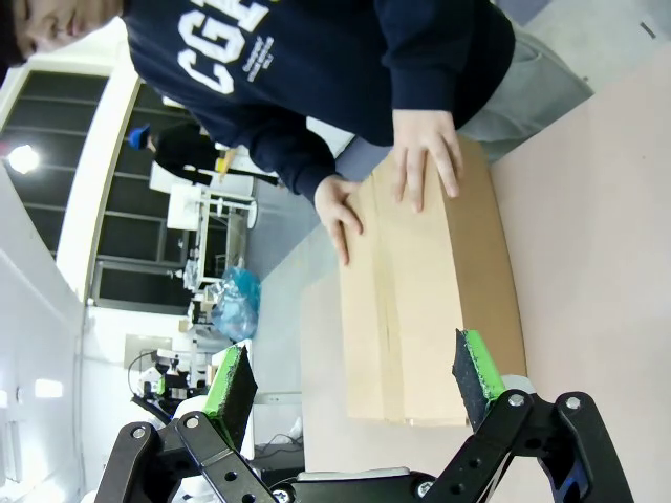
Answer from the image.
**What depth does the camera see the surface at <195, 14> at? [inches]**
Maybe 16.7 in.

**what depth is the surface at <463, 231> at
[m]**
Its depth is about 0.420 m.

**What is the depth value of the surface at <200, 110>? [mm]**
611 mm from the camera.

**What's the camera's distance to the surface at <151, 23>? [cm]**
Close to 43.9 cm.

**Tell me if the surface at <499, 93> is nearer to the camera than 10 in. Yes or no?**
no

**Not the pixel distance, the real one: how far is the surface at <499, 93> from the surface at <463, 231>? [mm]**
That's roughly 310 mm.

